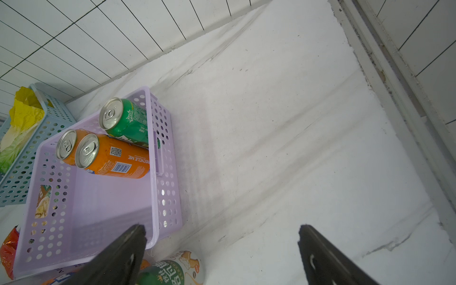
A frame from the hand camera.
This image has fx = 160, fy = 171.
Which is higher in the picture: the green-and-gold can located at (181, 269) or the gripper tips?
the gripper tips
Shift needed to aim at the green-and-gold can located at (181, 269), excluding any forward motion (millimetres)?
left 58 millimetres, down 159 millimetres
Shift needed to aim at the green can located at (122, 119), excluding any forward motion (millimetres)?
left 163 millimetres, up 4 millimetres
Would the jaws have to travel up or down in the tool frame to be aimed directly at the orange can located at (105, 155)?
down
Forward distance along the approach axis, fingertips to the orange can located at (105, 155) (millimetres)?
157 millimetres
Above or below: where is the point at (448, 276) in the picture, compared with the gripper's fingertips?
below
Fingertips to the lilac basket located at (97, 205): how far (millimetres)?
415 millimetres
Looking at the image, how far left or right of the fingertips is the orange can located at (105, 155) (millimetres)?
left 190 millimetres
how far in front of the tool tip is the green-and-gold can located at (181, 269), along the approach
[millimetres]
62 millimetres
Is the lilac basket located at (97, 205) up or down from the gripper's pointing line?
down
